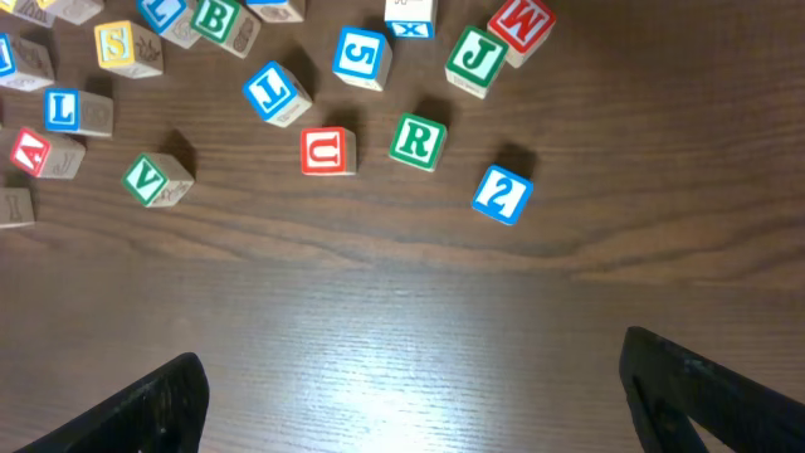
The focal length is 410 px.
The green picture cube at (x=420, y=137) is located 189 millimeters from the end effector's fingertips.
For the fingers to line up with the cropped cube at (x=274, y=93), the hand should shift 85 millimeters left.
The axial distance from the jaws to the cropped cube at (x=274, y=93) is 213 millimeters.
On the wrist cam picture, the cropped cube at (x=274, y=93) is away from where the fingers aim, vertically, by 38 millimeters up.
